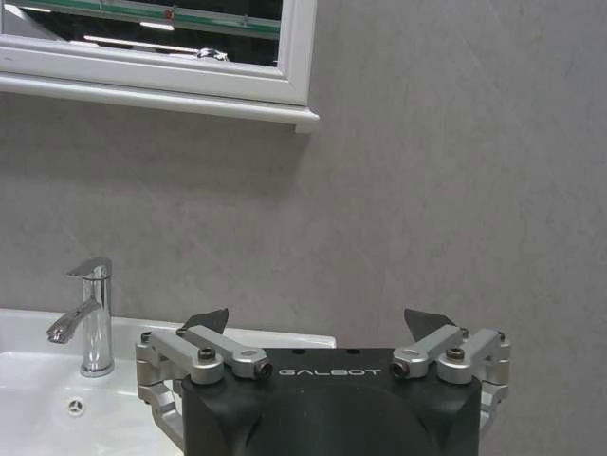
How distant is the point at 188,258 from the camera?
673 mm

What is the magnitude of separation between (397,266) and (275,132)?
333mm

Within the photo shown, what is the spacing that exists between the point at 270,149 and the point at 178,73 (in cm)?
19.7

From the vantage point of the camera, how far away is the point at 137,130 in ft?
2.100

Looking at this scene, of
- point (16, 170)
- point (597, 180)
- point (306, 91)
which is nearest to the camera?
point (306, 91)

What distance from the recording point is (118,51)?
0.519 m

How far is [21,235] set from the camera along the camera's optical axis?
651 millimetres

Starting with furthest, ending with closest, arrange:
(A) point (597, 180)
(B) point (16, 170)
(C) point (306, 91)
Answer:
(A) point (597, 180), (B) point (16, 170), (C) point (306, 91)

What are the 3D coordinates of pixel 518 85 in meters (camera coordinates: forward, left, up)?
(0.664, -0.396, 0.262)

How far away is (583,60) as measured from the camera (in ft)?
2.177

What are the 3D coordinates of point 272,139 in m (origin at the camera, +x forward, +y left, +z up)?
(0.654, 0.047, 0.162)

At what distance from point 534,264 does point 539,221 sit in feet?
0.271

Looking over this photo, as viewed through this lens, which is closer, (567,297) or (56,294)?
(56,294)

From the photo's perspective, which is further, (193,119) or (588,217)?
(588,217)

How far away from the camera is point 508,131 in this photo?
0.673 metres

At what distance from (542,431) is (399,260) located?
18.55 inches

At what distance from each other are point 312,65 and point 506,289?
1.822ft

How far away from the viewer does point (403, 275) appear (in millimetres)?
699

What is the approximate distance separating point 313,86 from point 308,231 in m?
0.255

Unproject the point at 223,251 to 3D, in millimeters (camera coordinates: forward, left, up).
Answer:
(675, 138, -37)

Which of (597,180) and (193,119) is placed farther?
(597,180)

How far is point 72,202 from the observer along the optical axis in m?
0.649

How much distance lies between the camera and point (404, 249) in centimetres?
69.3
